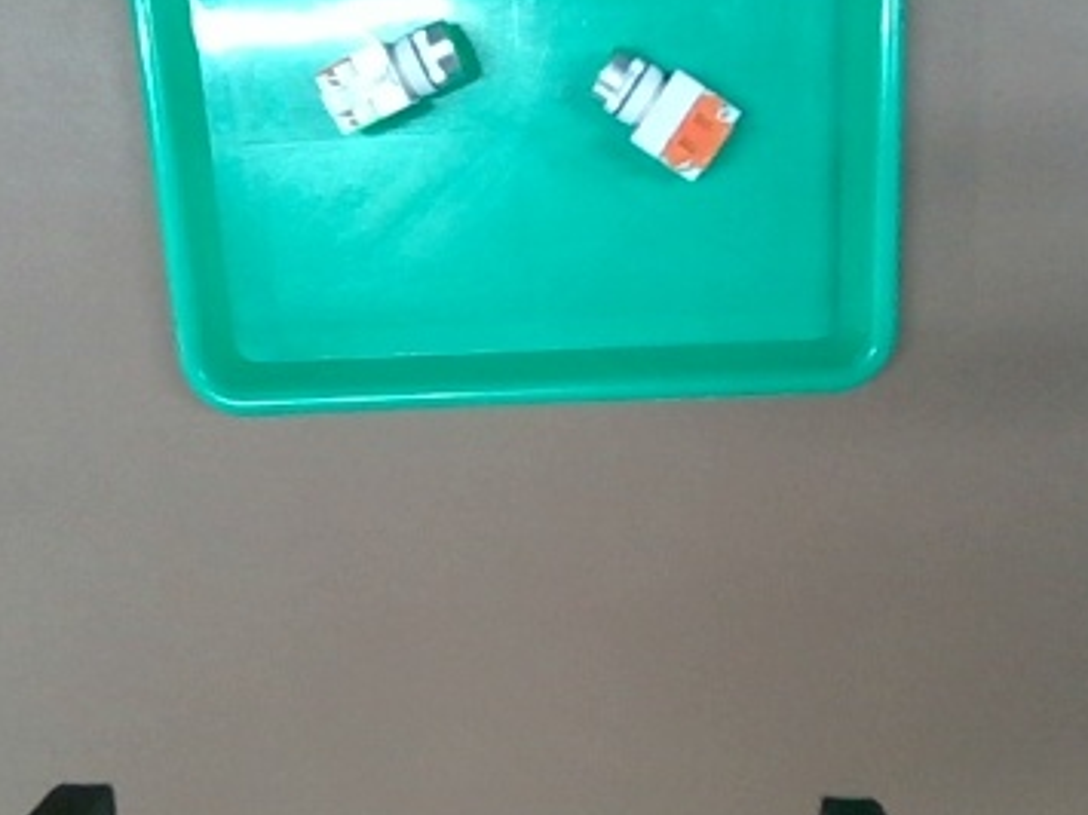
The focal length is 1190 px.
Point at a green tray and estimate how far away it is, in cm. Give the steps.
Location: (507, 326)
Edge pixels: (151, 139), (901, 93)
Apparent size = sqrt((901 - 151)^2 + (139 - 93)^2) = 751 px
Actual size: about 33.5 cm
Distance = focal length * actual size / apparent size = 1190 * 33.5 / 751 = 53.1 cm
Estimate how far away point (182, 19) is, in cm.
53.9
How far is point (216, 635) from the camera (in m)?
0.631
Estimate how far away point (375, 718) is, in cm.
64.0
